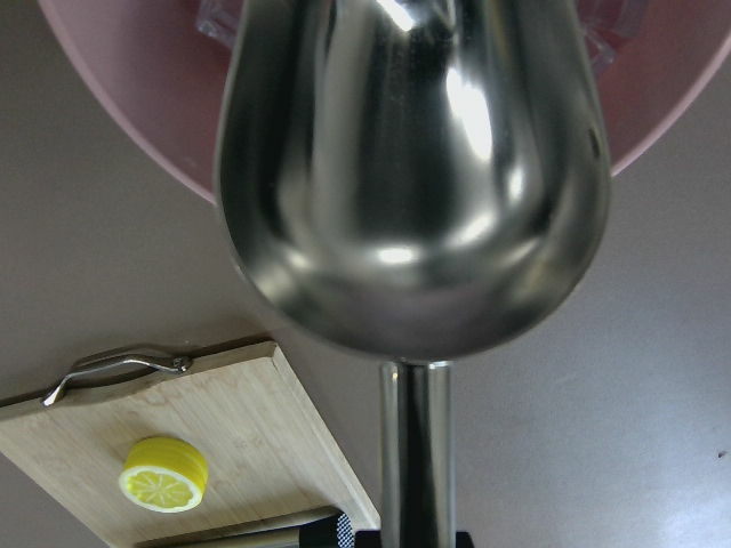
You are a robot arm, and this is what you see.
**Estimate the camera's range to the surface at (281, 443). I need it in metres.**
0.38 meters

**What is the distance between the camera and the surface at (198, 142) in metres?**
0.18 meters

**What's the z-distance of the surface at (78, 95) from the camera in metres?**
0.26 meters

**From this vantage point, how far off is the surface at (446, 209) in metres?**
0.11 meters

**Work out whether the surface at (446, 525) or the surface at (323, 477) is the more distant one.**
the surface at (323, 477)

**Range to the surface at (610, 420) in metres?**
0.38 meters

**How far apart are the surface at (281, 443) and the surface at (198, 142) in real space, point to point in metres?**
0.26 meters

